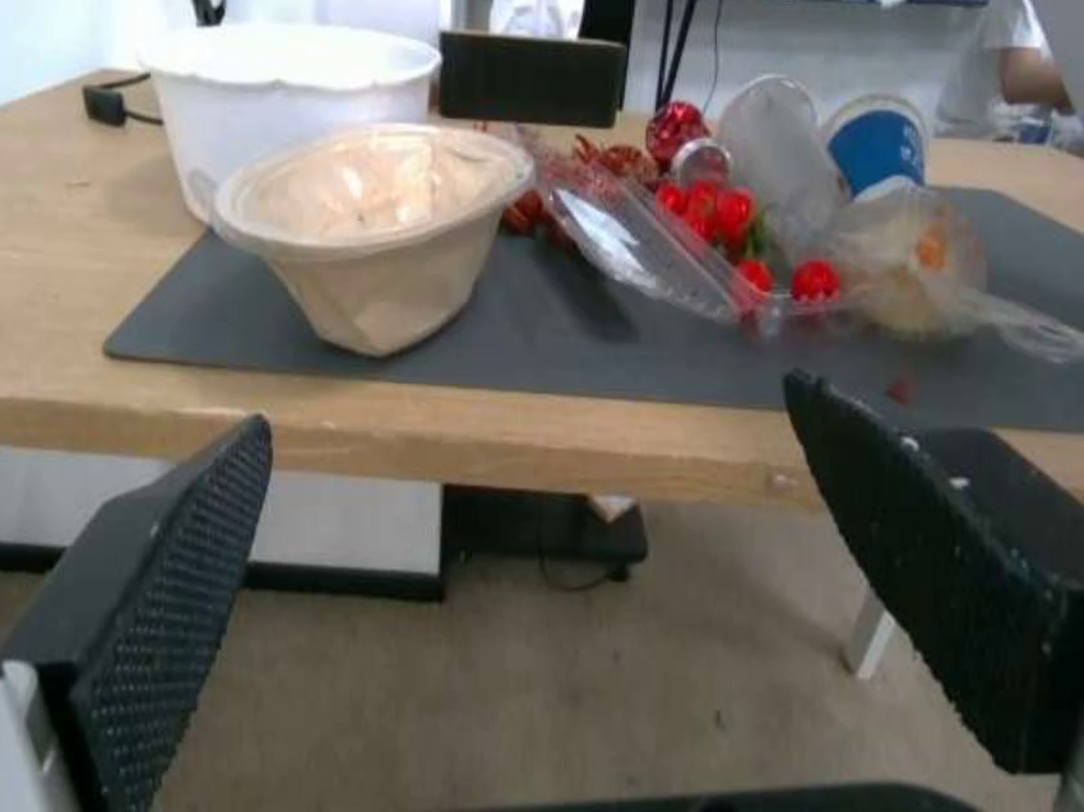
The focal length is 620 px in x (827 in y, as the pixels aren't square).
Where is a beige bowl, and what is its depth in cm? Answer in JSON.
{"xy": [329, 208], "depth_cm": 36.3}
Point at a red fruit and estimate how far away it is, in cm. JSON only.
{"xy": [814, 281], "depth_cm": 37.2}
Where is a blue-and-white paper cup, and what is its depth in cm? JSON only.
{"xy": [878, 131], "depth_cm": 47.4}
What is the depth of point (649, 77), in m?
2.630
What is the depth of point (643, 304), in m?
0.386
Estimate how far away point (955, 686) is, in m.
0.079
